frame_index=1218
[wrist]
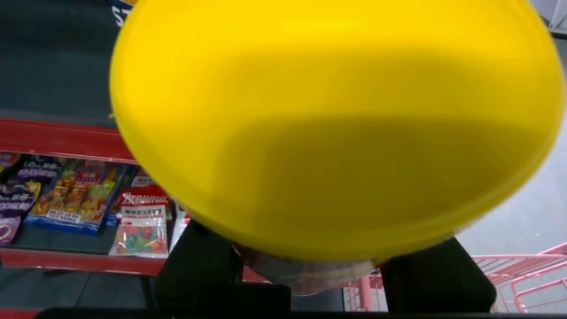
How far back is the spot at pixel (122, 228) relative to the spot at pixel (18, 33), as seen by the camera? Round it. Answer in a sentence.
That's about 23 cm.

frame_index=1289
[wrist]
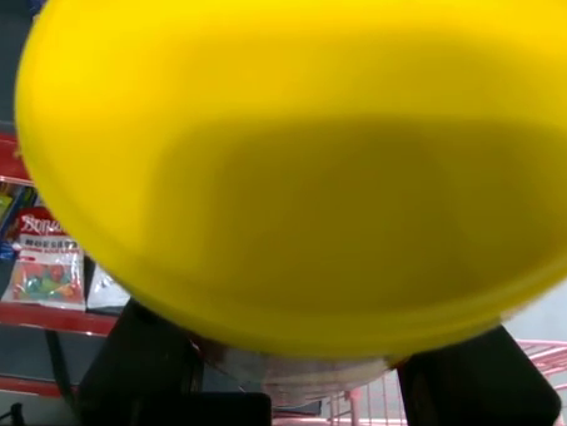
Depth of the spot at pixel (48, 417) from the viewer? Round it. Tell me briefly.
About 94 cm.

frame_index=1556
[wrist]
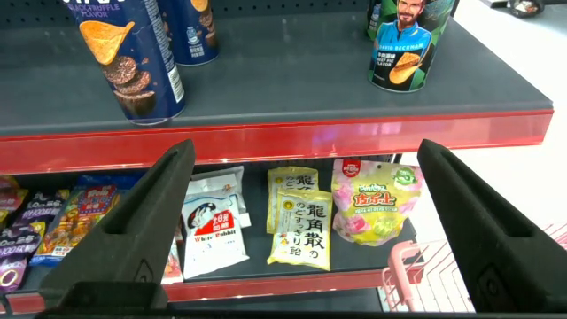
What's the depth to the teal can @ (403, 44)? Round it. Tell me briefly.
About 30 cm from the camera.

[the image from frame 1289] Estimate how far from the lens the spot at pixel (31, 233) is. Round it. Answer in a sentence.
It's 66 cm away.

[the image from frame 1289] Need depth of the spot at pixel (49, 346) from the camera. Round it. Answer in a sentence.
It's 95 cm away.

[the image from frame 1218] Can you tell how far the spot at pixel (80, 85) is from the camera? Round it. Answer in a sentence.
The camera is 38 cm from the spot at pixel (80, 85).

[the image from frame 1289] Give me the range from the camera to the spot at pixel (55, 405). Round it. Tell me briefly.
94 cm or so.

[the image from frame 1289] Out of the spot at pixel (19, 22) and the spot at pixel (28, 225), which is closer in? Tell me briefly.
Looks like the spot at pixel (19, 22).

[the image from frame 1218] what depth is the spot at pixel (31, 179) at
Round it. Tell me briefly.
About 73 cm from the camera.

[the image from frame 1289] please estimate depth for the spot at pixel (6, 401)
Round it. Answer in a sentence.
The depth is 95 cm.

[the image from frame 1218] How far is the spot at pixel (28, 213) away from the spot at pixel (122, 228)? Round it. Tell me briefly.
21 cm or so.

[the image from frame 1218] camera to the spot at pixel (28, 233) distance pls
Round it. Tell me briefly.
About 66 cm from the camera.

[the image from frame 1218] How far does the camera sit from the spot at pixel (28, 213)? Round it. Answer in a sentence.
That's 67 cm.

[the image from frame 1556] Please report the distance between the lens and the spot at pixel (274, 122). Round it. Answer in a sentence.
I'd say 30 cm.

